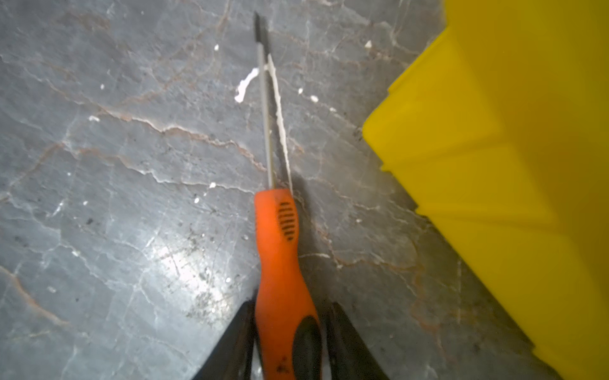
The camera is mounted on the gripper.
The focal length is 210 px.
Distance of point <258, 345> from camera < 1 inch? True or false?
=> False
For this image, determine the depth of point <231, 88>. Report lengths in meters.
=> About 0.10 meters
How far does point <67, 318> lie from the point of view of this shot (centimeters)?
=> About 10 centimeters
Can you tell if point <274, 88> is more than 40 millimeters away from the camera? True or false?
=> True
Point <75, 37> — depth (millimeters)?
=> About 99 millimeters
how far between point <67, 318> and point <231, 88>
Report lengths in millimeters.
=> About 125 millimeters
